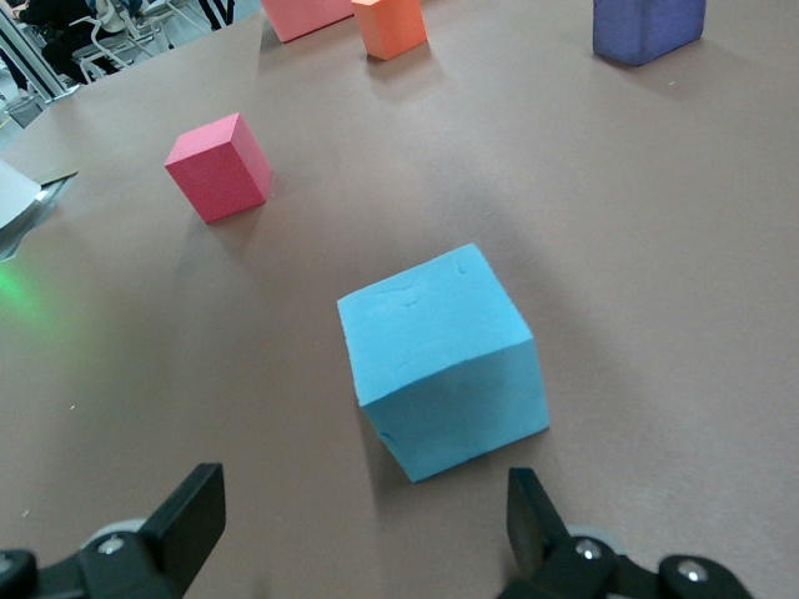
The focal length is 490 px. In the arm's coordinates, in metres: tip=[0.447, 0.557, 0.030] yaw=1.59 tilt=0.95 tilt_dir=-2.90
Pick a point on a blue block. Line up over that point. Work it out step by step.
Blue block: pixel (637, 31)
Where the gripper would land: (407, 523)
Gap right in the image ≈ 0.202 m
Gap up in the image ≈ 0.329 m
Image right, in the arm's axes = (cos(yaw), sin(yaw)) = (cos(1.59), sin(1.59)) = (-0.019, 1.000)
Image up, in the arm's axes = (-sin(yaw), cos(yaw)) = (-1.000, -0.019)
Move = gap right × image right + gap up × image up = 0.202 × (-0.019, 1.000) + 0.329 × (-1.000, -0.019) = (-0.333, 0.196) m
Target = tip + move = (0.447, 0.557) + (-0.333, 0.196) = (0.114, 0.753) m
Distance to move = √((-0.333)² + 0.196²) = 0.386 m
Lined up to begin with (within 0.02 m)? 0.386 ≥ 0.02, so no
